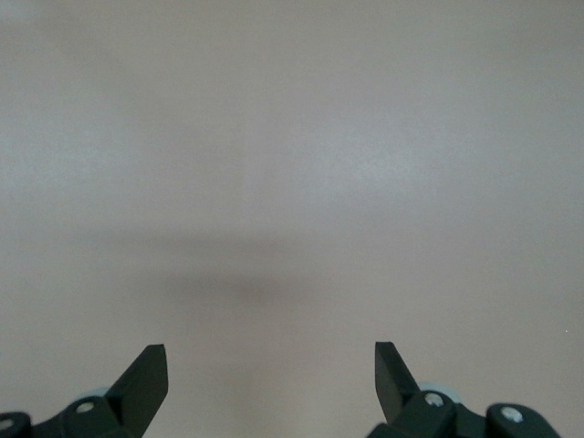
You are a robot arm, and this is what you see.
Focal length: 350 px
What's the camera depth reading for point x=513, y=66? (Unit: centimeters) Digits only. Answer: 57.6
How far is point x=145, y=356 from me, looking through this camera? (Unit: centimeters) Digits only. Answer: 13.6
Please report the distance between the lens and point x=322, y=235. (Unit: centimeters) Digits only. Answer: 61.8
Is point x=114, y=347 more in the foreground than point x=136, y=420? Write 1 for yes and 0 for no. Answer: 0
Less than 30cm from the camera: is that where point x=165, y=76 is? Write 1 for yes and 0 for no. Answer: 0
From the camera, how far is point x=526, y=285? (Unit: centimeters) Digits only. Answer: 60.2
